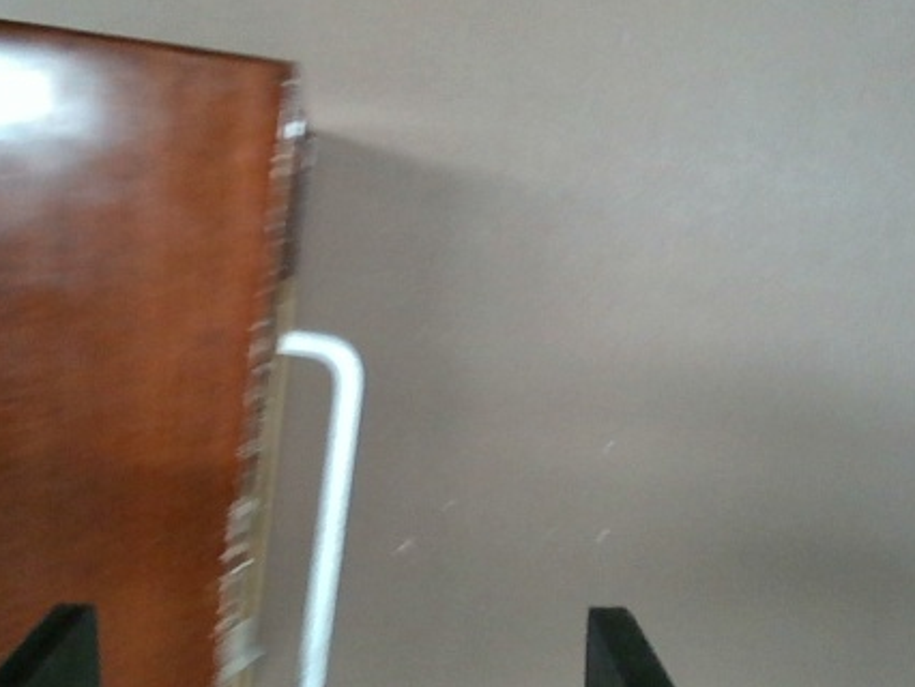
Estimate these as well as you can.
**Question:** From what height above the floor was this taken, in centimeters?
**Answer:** 48.2

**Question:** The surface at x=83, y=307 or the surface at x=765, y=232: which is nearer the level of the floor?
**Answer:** surface at x=765, y=232

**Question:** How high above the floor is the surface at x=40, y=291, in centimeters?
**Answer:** 21.6

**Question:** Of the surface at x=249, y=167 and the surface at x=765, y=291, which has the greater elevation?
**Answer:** surface at x=249, y=167

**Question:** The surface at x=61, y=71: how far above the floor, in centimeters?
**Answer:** 21.6

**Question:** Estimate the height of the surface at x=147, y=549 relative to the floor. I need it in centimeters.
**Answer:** 21.6

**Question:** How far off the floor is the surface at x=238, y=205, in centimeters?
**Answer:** 21.6

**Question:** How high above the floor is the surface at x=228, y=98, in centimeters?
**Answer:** 21.6

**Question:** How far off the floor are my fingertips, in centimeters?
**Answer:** 32.8

